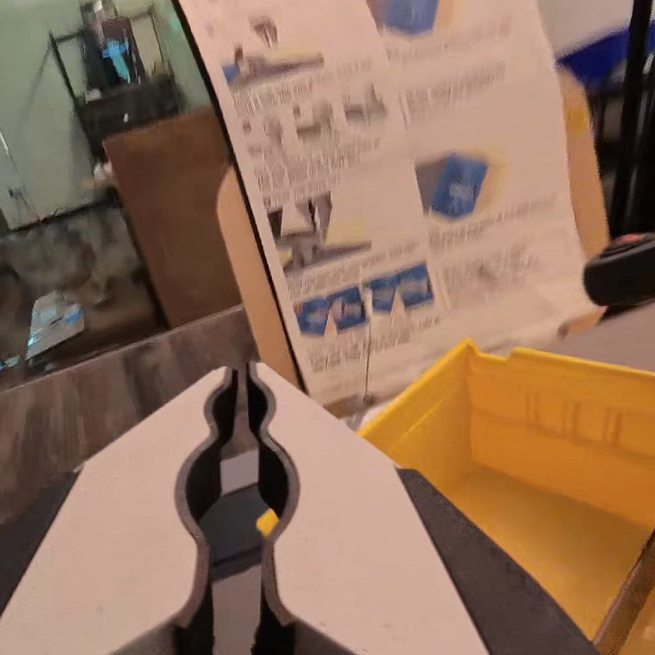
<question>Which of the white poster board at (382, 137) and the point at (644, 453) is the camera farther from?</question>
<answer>the white poster board at (382, 137)</answer>
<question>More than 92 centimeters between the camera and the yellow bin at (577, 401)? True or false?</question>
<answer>false</answer>
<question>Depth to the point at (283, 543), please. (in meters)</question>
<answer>0.077 meters</answer>
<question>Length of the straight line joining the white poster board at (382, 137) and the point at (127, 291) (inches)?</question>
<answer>113.6 inches</answer>
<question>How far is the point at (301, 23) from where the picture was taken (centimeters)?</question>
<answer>48.7 centimeters</answer>
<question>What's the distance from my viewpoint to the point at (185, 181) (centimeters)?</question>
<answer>267.3 centimeters</answer>
